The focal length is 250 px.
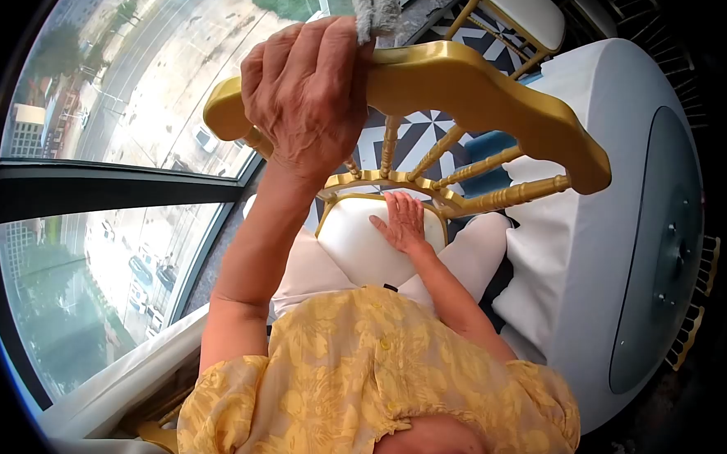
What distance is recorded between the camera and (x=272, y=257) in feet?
0.816

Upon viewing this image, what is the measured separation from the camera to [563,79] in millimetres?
436

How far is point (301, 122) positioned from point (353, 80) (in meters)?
0.046

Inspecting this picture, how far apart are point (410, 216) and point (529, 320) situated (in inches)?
15.17

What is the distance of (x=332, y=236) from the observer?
0.629 m

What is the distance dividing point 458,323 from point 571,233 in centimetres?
27.4

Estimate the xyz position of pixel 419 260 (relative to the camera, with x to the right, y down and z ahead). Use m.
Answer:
(0.121, 0.072, 0.528)

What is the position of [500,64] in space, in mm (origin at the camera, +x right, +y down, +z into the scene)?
(714, -850, 967)

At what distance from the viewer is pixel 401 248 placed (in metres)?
0.565

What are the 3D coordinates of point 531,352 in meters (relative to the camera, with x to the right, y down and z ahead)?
(0.425, 0.324, 0.479)

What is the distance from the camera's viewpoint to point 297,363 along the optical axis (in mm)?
231

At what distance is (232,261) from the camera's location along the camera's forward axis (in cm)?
25.1

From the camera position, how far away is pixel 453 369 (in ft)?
0.758

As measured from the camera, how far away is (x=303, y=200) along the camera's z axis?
0.225m

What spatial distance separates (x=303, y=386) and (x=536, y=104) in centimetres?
34.0

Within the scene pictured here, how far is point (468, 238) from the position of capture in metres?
0.629

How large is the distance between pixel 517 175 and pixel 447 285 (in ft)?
1.243
